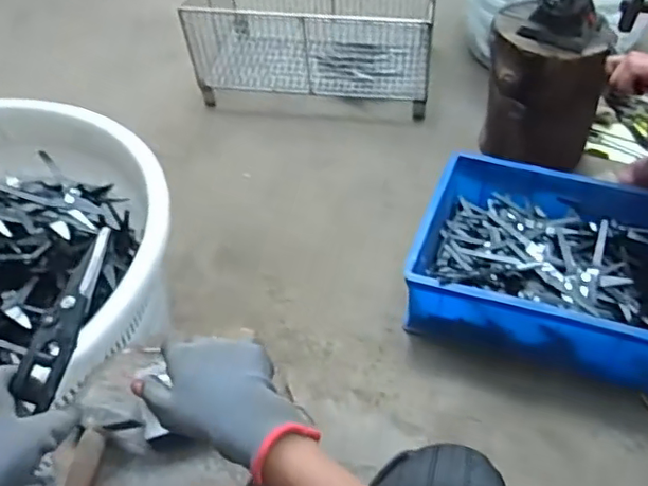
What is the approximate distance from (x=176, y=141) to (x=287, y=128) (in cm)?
27.0

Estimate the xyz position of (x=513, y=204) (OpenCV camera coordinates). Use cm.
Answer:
(36.9, -7.4, 115.9)

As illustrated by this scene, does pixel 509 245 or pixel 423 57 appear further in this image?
pixel 423 57

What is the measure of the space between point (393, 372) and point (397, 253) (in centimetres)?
24.4

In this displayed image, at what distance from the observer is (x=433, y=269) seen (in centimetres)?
105.0

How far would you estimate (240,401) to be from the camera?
1.378 feet

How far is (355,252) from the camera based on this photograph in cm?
117.7

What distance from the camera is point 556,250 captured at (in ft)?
3.387

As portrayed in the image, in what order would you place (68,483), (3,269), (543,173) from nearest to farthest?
(68,483)
(3,269)
(543,173)

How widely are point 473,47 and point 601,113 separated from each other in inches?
15.23

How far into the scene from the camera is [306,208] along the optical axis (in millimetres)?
1220

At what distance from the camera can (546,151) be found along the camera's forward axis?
1.236 m

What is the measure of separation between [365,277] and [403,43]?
0.624m

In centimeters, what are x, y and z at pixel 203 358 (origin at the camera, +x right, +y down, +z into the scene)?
(-8.5, 8.4, 44.4)

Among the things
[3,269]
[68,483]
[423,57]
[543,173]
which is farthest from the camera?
[423,57]

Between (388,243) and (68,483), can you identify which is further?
(388,243)

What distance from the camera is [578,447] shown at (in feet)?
2.865

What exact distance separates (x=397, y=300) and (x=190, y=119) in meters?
0.779

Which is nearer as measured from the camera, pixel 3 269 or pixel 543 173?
pixel 3 269

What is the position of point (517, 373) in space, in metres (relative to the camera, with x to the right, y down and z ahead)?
(0.315, 0.212, 0.953)

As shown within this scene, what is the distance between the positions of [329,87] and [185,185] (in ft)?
1.419

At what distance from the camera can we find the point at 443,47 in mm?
1685

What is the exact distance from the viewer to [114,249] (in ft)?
3.469
